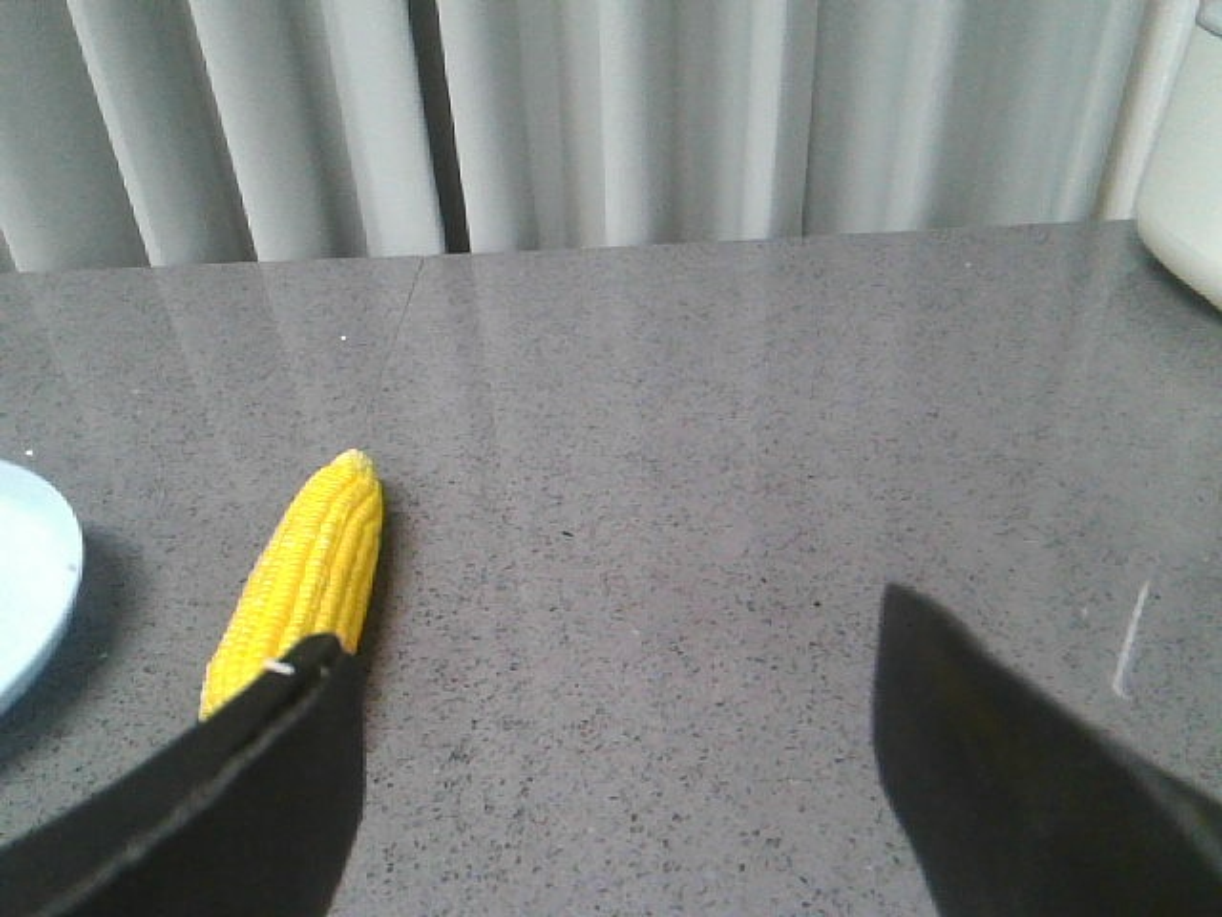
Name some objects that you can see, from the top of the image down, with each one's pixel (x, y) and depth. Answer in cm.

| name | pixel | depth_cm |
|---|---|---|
| white round object | [1179, 203] | 62.4 |
| yellow corn cob | [316, 572] | 38.3 |

